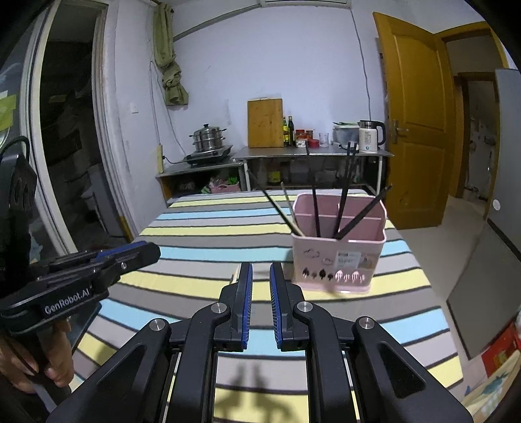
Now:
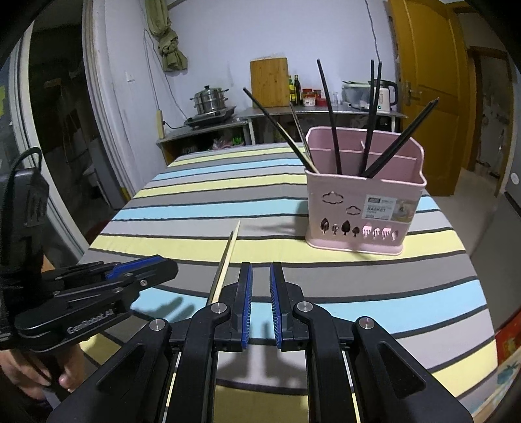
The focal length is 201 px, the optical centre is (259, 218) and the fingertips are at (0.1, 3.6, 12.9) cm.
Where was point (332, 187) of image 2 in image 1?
[311, 246]
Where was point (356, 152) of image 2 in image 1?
[332, 216]
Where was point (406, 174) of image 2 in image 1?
[372, 231]
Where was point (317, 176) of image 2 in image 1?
[299, 238]
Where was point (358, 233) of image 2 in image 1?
[332, 278]
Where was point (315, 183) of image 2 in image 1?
[298, 243]
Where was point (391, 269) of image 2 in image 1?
[359, 304]
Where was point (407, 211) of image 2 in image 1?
[370, 262]
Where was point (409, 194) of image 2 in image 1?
[371, 249]
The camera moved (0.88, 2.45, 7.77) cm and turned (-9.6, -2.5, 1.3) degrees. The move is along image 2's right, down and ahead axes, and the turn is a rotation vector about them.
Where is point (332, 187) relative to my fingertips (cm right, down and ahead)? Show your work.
In image 1: (311, 246)
Lens distortion: too large to triangulate
Depth by eye: about 20.6 cm
Right of the camera: about 7.9 cm
Down from the camera: about -3.4 cm
From the fingertips = (right, down, depth) - fingertips = (7.9, -3.4, 20.6) - (0.1, 3.6, 12.9) = (7.8, -7.0, 7.7) cm
Between the fingers? no
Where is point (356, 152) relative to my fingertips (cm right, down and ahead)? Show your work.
In image 1: (332, 216)
Lens distortion: too large to triangulate
Depth by eye: about 21.3 cm
Right of the camera: about 11.7 cm
Down from the camera: about -8.1 cm
From the fingertips = (right, down, depth) - fingertips = (11.7, -8.1, 21.3) - (0.1, 3.6, 12.9) = (11.6, -11.7, 8.4) cm
Between the fingers? no
